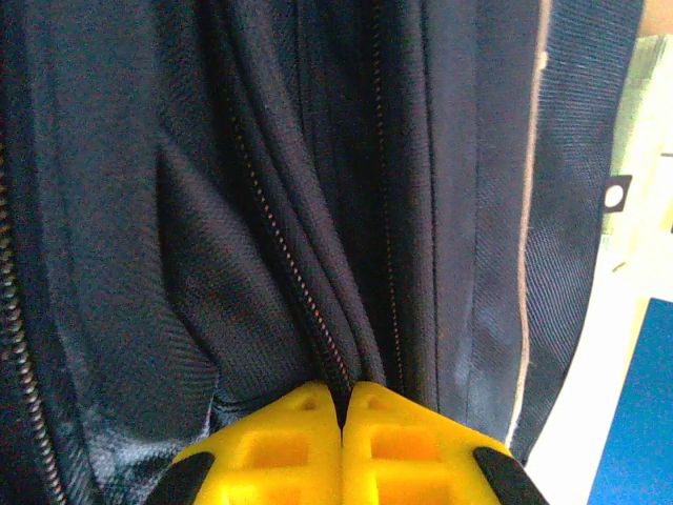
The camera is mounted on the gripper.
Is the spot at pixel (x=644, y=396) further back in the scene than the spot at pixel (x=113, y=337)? yes
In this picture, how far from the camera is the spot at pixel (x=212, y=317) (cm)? 8.4
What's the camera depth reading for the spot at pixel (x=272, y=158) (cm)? 7.5
